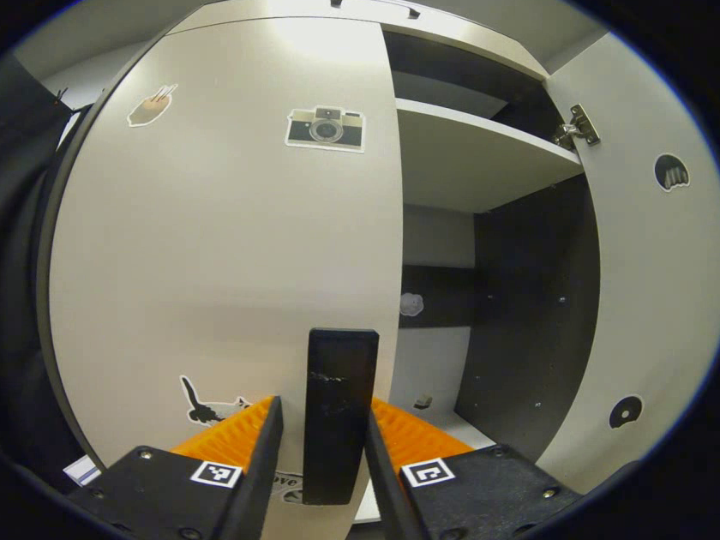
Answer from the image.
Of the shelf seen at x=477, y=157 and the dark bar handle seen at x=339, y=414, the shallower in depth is the dark bar handle.
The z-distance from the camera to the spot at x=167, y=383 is 12.9 centimetres.
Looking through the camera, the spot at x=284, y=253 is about 14.7 centimetres away.
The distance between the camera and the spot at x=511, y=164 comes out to 26.2 centimetres.
